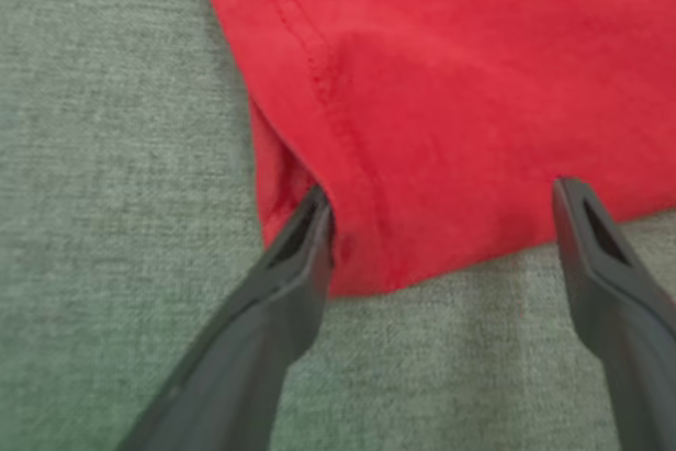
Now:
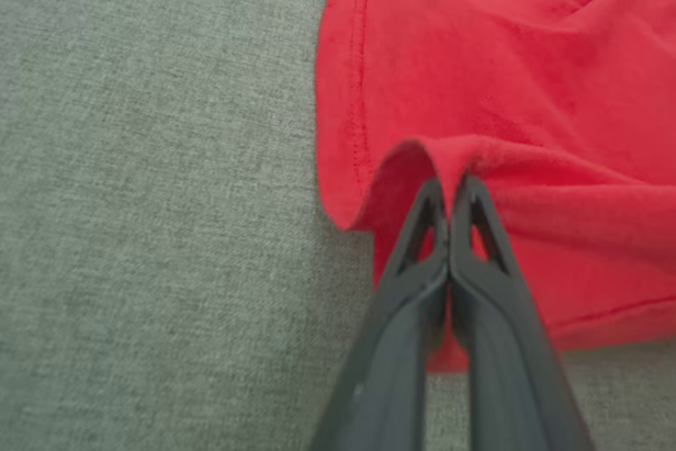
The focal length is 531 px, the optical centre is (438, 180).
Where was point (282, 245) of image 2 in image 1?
[115, 77]
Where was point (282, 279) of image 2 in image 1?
[115, 119]
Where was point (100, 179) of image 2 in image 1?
out of view
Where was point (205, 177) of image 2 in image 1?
[3, 0]
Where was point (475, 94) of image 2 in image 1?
out of view
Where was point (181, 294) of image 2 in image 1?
out of view
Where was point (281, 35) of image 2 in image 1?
out of view
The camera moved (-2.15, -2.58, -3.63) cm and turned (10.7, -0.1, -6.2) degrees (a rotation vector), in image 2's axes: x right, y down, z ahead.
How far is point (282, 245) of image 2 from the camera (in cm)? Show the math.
Match in image 1: (115, 77)
Lens distortion: small
Without the rotation = (115, 77) rotated by (-10.7, 0.1, 6.2) degrees = (131, 144)
Shift in x = 131 - 282 = -151 px
Pixels from centre = 131 - 438 = -307 px
Depth = (focal length * move right - pixels from centre * move ahead) / shift = (531 * (-2.15) - (-307) * (-3.63)) / (-151) = (-1141.65 - 1114.41) / (-151) = -2256.06 / (-151) = 14.9 cm
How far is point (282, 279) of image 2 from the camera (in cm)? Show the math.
Match in image 1: (115, 119)
Lens distortion: small
Without the rotation = (115, 119) rotated by (-10.7, 0.1, 6.2) degrees = (123, 184)
Shift in x = 123 - 282 = -159 px
Pixels from centre = 123 - 438 = -315 px
Depth = (focal length * move right - pixels from centre * move ahead) / shift = (531 * (-2.15) - (-315) * (-3.63)) / (-159) = (-1141.65 - 1143.45) / (-159) = -2285.1 / (-159) = 14.4 cm
